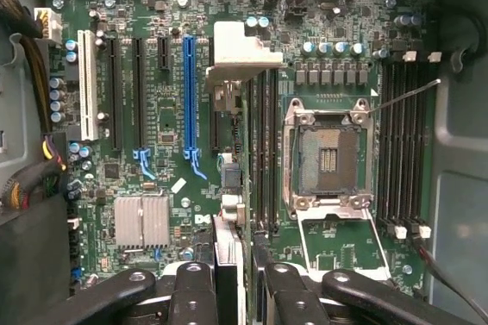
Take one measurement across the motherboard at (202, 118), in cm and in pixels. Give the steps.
Physical size: about 31.6 cm
Endpoints: (53, 114), (431, 126)
Size in the image = sqrt((431 - 53)^2 + (126 - 114)^2) = 378 px
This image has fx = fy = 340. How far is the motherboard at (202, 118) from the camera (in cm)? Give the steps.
Depth = focal length * physical size / size in the image = 340 * 31.6 / 378 = 28.4 cm
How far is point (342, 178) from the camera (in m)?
0.287
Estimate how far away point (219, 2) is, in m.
0.274
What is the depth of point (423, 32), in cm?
28.0
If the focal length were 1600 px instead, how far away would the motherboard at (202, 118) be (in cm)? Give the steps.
Depth = focal length * physical size / size in the image = 1600 * 31.6 / 378 = 133.8 cm
